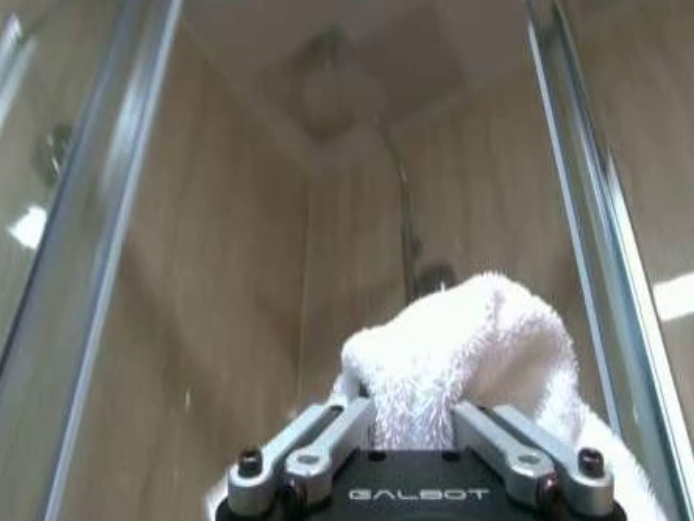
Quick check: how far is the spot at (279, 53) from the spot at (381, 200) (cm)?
40.1 centimeters
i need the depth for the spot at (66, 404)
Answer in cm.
42.0 centimeters
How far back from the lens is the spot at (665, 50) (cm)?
100.7 centimeters
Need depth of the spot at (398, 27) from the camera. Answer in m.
1.239 meters
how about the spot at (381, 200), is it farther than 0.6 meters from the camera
yes
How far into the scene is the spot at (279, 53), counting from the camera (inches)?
49.7 inches
